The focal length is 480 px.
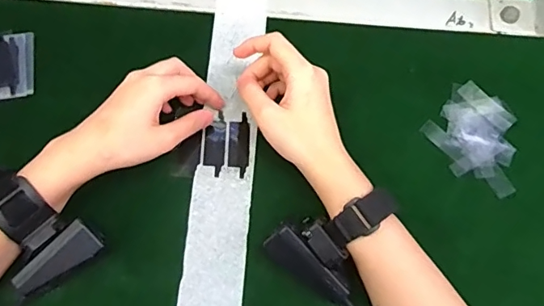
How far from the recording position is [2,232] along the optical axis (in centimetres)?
32.4

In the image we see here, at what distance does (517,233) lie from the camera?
0.41 m

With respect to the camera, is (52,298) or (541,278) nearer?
(52,298)

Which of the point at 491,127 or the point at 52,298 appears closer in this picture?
the point at 52,298

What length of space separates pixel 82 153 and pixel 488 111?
1.147ft

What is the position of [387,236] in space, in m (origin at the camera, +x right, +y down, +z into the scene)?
(0.082, 0.060, 0.354)

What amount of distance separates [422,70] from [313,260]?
215 millimetres

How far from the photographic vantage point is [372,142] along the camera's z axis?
42.8cm

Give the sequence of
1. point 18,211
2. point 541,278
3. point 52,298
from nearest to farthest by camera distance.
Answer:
point 18,211
point 52,298
point 541,278

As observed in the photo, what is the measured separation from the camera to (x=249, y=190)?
40.6cm

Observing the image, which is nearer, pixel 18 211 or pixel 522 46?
pixel 18 211

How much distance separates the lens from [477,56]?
1.518 ft

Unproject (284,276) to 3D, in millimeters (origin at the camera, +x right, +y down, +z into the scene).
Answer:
(9, 99, 386)

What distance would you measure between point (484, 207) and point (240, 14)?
0.910 feet

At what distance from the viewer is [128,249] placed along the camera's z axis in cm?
37.9

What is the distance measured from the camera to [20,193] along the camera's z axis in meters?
0.33

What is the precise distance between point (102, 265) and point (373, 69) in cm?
29.5

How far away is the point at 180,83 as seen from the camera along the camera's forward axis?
1.243ft

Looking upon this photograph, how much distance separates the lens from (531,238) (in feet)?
1.35

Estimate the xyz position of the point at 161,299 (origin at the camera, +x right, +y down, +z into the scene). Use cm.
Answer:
(-8.8, 11.5, 37.1)

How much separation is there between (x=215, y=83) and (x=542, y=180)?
29.7 centimetres

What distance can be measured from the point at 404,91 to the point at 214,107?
175 mm

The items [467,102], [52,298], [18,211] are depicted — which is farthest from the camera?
[467,102]
